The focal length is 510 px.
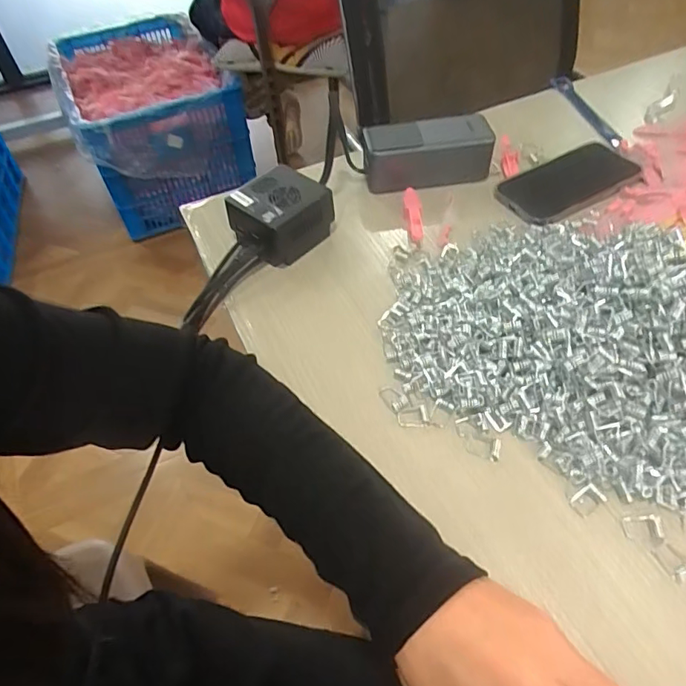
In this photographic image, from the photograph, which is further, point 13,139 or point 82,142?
point 13,139

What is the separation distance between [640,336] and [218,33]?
1.368m

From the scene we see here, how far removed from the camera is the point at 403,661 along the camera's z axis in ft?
0.819

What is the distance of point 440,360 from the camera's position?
395mm

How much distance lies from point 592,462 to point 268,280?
0.304 meters

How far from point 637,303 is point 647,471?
113 millimetres

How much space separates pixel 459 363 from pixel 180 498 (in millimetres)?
869

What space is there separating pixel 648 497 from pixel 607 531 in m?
0.035

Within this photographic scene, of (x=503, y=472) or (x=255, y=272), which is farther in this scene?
(x=255, y=272)

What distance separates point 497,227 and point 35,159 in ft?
5.671

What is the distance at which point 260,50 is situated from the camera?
4.045 feet

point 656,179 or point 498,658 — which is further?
point 656,179

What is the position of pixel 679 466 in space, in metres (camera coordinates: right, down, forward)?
(0.216, 0.079, 0.333)

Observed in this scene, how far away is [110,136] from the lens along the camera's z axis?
4.141 feet

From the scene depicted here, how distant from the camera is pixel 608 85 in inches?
25.53

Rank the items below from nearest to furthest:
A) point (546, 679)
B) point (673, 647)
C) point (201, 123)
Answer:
point (546, 679) → point (673, 647) → point (201, 123)

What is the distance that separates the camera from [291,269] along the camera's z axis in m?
0.483

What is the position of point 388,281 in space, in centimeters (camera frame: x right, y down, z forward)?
(4.1, -5.5, 46.5)

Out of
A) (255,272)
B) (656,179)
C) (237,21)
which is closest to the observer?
(255,272)

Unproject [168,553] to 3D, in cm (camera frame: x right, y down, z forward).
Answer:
(-35.4, 42.6, 102.8)

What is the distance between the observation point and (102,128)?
1230 millimetres

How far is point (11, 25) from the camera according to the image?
1711mm

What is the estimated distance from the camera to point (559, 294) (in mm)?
393
